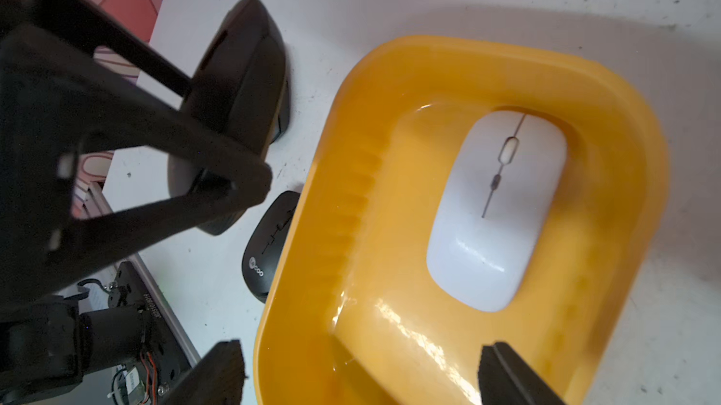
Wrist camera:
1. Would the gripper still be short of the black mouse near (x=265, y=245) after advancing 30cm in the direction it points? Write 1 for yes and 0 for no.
0
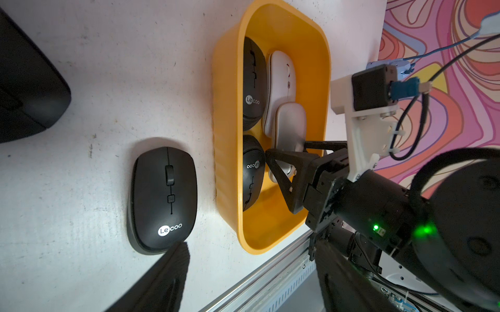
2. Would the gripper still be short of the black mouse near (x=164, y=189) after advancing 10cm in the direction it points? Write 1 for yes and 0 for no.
0
